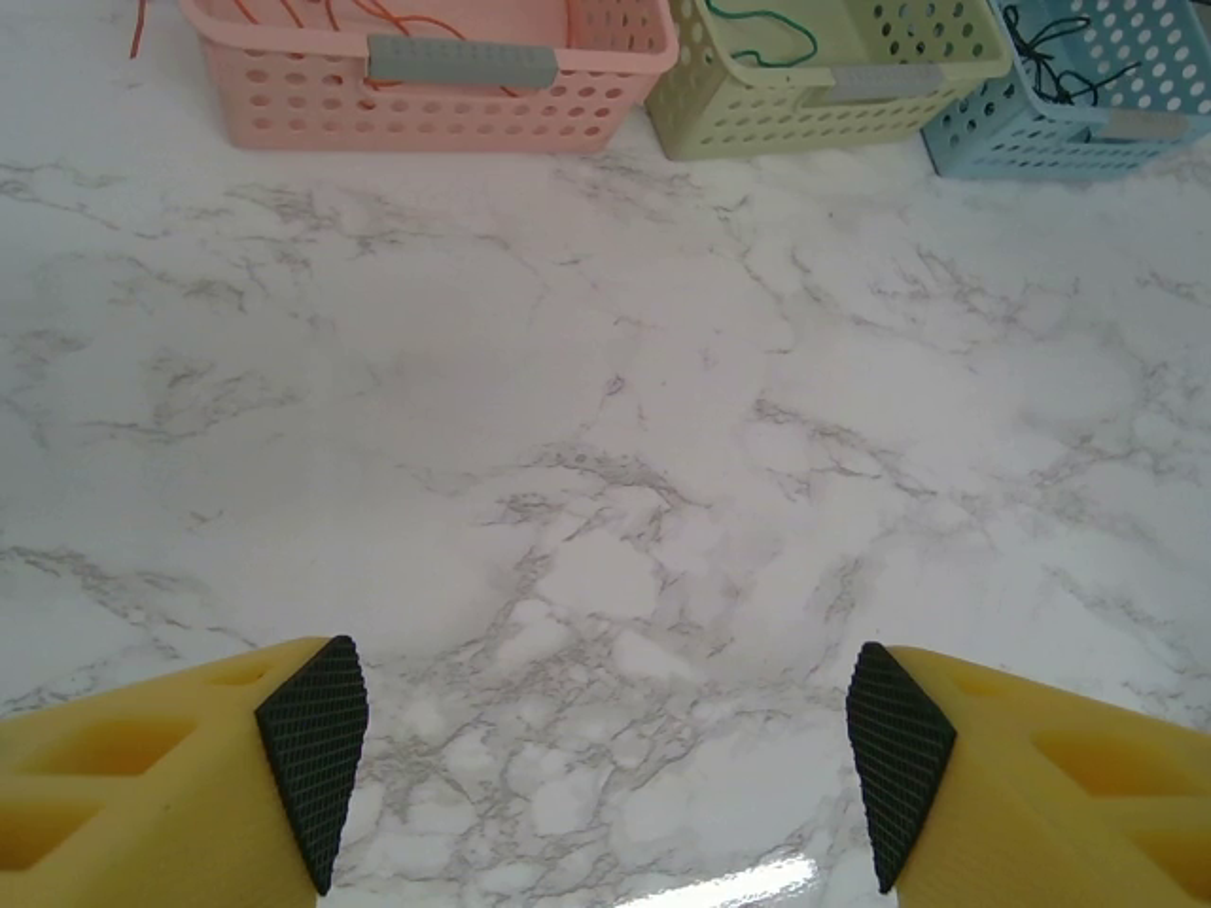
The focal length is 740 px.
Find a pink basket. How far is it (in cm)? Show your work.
Position in the image: (426, 95)
Edge pixels: (210, 76), (661, 76)
Size in the image = 661 - 210 = 451 px
True size ≈ 19.7 cm
Distance = focal length × true size / size in the image = 740 × 19.7 / 451 = 32.3 cm
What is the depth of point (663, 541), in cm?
36.4
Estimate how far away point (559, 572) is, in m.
0.342
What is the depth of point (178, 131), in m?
0.339
